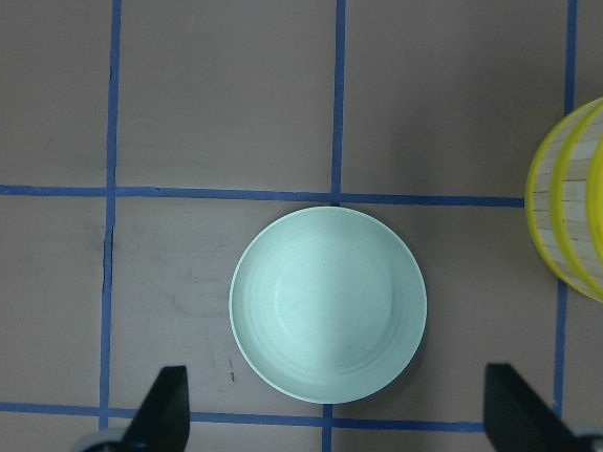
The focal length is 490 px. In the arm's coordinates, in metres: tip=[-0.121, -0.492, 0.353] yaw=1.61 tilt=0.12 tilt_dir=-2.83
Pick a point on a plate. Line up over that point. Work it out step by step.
Plate: pixel (328, 305)
Going straight down, the gripper lands at: (318, 259)
Offset right in the picture ≈ 0.010 m
Offset up in the picture ≈ -0.049 m
Picture right, in the arm's axes = (cos(yaw), sin(yaw)) = (cos(1.61), sin(1.61)) = (-0.039, 0.999)
Picture up, in the arm's axes = (-sin(yaw), cos(yaw)) = (-0.999, -0.039)
Move = offset right × picture right + offset up × picture up = 0.010 × (-0.039, 0.999) + (-0.049) × (-0.999, -0.039) = (0.049, 0.012) m
New position = tip + move = (-0.121, -0.492) + (0.049, 0.012) = (-0.072, -0.480) m
Length of the move = √(0.049² + 0.012²) = 0.050 m
Lined up before moving (within 0.02 m)? 0.050 ≥ 0.02, so no
